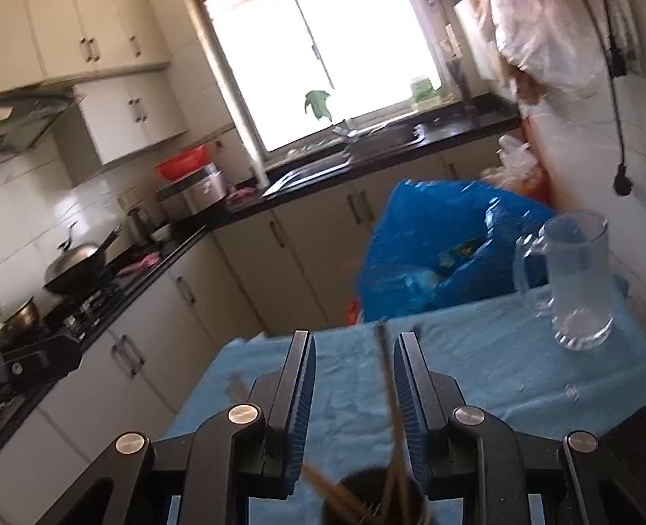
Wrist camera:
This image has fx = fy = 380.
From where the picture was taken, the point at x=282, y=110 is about 2.04 metres away.
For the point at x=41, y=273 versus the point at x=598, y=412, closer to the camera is the point at x=598, y=412.
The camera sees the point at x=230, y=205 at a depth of 1.87 metres.
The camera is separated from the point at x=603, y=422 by 0.28 metres.
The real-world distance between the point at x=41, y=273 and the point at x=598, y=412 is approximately 1.88 metres.
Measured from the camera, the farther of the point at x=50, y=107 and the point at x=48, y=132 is the point at x=48, y=132.
